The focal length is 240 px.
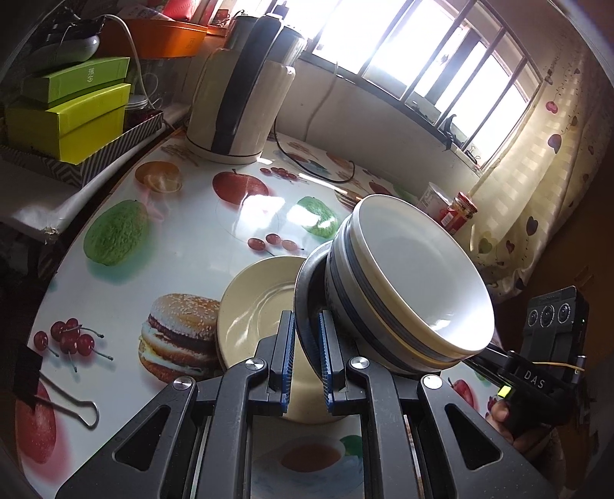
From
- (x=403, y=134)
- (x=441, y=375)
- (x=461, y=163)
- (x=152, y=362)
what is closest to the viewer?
(x=152, y=362)

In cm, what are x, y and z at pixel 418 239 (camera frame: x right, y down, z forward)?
(8.0, -1.2, 15.3)

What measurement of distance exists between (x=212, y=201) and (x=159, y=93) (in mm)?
354

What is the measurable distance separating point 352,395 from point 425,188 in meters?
0.776

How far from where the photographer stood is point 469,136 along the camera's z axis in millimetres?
560

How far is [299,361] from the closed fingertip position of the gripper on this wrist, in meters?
0.062

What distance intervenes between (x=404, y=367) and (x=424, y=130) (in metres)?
0.687

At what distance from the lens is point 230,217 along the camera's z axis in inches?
10.49

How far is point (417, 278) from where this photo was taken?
0.487ft

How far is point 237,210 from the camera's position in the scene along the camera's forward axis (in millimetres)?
278

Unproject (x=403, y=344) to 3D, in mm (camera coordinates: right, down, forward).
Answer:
(40, 35, 84)

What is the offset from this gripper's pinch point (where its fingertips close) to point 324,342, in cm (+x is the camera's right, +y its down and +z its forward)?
(0.8, 0.0, -4.0)

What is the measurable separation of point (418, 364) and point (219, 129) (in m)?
0.309

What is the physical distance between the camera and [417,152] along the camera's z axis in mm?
596

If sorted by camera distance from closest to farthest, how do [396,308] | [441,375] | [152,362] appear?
[396,308] → [152,362] → [441,375]

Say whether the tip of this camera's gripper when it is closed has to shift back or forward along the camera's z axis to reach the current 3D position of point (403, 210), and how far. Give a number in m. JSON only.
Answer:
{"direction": "forward", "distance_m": 0.019}

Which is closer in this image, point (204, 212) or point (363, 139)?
point (204, 212)

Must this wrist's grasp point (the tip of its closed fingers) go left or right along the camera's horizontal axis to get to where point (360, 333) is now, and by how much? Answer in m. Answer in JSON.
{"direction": "right", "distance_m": 0.024}

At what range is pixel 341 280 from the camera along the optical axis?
10.3 cm

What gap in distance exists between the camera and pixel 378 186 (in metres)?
0.570

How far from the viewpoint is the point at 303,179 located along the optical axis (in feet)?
1.331

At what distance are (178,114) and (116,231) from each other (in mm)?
388

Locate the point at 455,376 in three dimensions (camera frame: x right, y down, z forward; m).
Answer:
(0.217, 0.173, 0.256)

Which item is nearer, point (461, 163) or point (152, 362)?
point (152, 362)

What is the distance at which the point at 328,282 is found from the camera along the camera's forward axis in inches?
4.54

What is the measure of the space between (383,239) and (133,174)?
307mm

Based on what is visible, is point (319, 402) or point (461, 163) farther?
point (461, 163)
